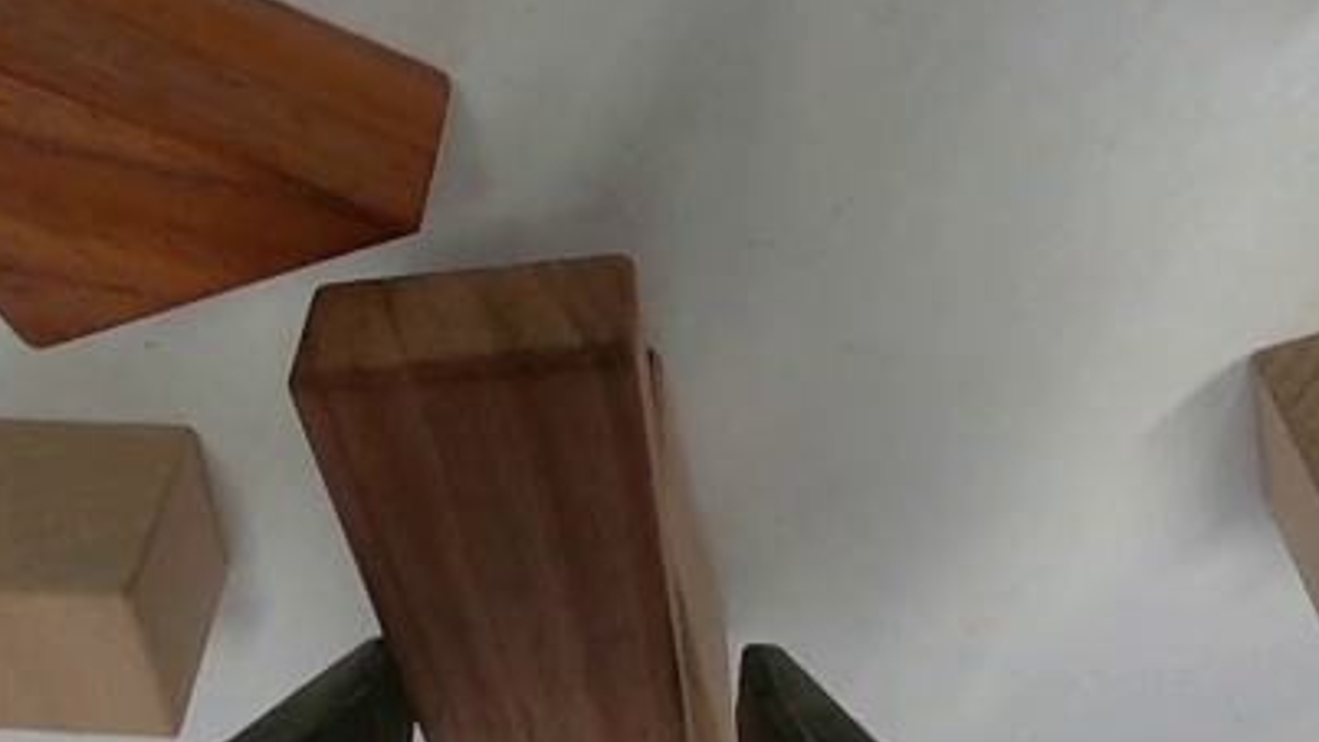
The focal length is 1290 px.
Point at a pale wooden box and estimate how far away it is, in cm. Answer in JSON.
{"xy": [54, 579], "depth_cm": 15.1}
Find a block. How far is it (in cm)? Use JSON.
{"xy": [126, 136], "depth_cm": 10.8}
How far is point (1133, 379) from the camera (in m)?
0.16
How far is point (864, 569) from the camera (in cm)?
19.0
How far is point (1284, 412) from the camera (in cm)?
15.2
